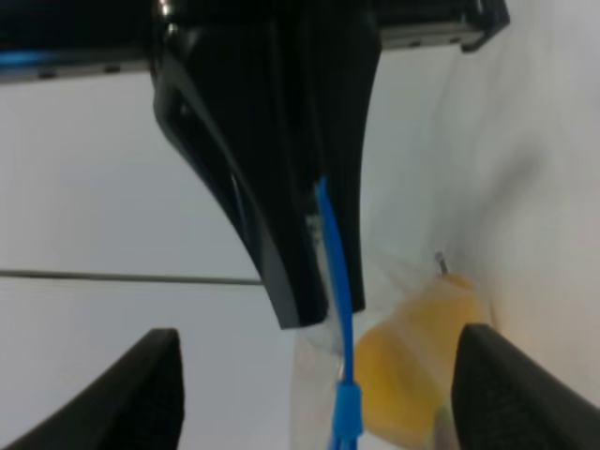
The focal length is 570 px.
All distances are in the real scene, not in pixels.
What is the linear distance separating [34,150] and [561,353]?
0.54 metres

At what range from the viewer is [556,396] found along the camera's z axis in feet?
0.30

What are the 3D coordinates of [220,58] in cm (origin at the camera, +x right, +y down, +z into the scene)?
(-1.9, -3.8, 12.7)

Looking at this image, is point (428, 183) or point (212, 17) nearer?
point (212, 17)

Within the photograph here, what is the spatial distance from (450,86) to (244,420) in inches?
14.76

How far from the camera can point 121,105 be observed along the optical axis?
0.60 meters

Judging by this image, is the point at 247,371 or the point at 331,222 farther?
the point at 247,371

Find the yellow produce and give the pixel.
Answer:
(412, 365)

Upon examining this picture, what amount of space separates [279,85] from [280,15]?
0.01 metres

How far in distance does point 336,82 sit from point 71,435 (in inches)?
3.65

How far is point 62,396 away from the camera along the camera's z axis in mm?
557

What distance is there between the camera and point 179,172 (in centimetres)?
60.4

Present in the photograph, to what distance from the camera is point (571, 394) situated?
3.64 inches

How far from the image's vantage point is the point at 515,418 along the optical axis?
9.4 centimetres

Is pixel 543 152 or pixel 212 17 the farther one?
pixel 543 152

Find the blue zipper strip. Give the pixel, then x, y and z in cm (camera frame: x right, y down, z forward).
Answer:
(335,281), at (0.7, 1.3, 14.1)

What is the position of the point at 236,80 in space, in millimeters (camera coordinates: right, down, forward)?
(-15, -34, 129)

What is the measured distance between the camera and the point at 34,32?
5.12 inches

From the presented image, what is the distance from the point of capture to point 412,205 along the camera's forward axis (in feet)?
1.29
